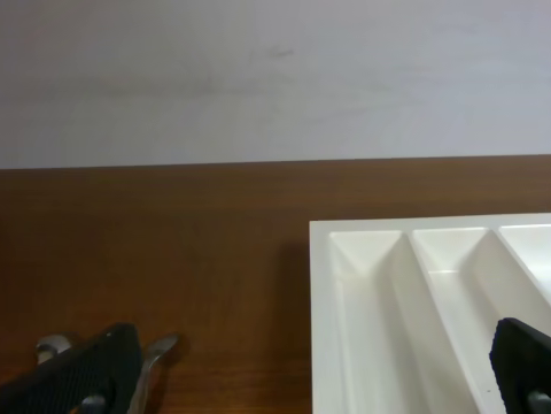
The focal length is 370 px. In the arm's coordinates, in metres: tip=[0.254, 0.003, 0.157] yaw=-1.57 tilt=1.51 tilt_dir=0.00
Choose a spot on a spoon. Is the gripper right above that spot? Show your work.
Spoon: at (158, 349)
Spot straight below the gripper: below the picture
Gap right in the picture ≈ -0.128 m
Gap up in the picture ≈ 0.131 m
Picture right, in the arm's axes = (cos(yaw), sin(yaw)) = (cos(-1.57), sin(-1.57)) = (0.001, -1.000)
Picture up, in the arm's axes = (-sin(yaw), cos(yaw)) = (1.000, 0.001)
Move = gap right × picture right + gap up × picture up = -0.128 × (0.001, -1.000) + 0.131 × (1.000, 0.001) = (0.131, 0.128) m
New position = tip + move = (0.254, 0.003) + (0.131, 0.128) = (0.385, 0.131) m
Distance to move = √(0.131² + 0.128²) = 0.183 m
Lined up (within 0.02 m)? 0.183 ≥ 0.02, so no
